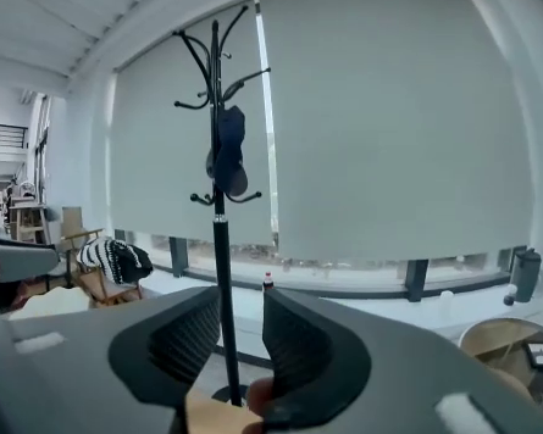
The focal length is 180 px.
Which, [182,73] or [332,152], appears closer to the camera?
[332,152]

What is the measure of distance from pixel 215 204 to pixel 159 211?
39.74 inches

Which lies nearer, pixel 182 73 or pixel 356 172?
pixel 356 172

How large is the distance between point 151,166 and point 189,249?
773 mm

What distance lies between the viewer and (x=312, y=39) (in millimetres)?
804

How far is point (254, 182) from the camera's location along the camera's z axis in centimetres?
104.9

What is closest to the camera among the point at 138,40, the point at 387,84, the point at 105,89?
the point at 387,84

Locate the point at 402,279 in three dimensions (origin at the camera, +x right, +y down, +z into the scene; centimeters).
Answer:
(84.2, 41.3, 106.8)

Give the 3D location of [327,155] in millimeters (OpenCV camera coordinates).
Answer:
(301, -318, 929)

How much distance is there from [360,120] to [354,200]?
42.1 centimetres

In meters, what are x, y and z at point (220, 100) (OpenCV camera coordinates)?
(-0.155, -0.368, 0.496)

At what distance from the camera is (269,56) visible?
0.888 meters

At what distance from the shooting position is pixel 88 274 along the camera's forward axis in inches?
42.36

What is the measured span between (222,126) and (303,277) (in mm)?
1087

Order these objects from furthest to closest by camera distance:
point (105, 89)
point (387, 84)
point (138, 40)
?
point (105, 89) → point (138, 40) → point (387, 84)

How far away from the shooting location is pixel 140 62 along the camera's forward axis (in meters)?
1.127

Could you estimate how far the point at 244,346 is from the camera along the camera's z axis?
101.7cm

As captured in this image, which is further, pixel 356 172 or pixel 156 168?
pixel 156 168

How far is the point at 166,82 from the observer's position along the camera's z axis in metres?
1.088

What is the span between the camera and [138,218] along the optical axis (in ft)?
4.501

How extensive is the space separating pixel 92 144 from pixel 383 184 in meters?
2.413

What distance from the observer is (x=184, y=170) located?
1161 mm

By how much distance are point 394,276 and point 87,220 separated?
276.0cm
